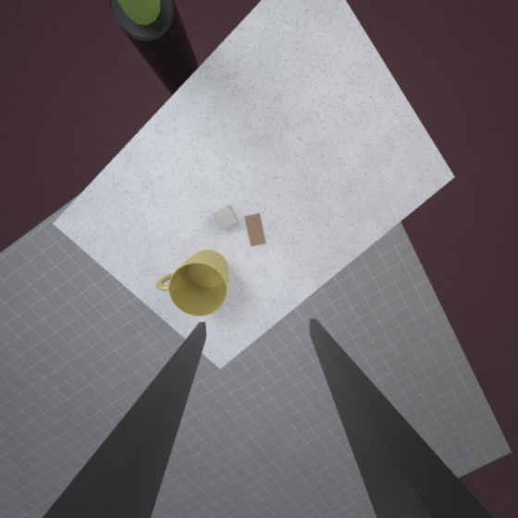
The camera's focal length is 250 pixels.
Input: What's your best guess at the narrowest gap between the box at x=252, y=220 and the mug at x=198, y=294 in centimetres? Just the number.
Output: 5.4
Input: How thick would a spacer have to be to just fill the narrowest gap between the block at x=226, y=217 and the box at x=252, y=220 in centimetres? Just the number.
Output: 1.2
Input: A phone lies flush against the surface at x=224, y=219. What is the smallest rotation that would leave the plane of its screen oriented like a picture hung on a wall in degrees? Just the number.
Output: 90
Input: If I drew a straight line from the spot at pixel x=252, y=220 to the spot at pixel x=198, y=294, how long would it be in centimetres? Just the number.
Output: 16.8
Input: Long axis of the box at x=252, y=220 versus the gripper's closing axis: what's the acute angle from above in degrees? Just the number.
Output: 79
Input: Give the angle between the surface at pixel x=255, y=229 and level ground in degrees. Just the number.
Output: 0
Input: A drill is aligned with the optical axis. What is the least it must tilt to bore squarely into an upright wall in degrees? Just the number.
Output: 75
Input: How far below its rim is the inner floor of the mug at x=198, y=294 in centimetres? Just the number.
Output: 10.5
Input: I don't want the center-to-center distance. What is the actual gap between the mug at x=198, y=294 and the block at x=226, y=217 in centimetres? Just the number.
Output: 4.4
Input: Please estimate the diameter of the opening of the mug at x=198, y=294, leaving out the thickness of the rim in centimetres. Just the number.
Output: 8.6
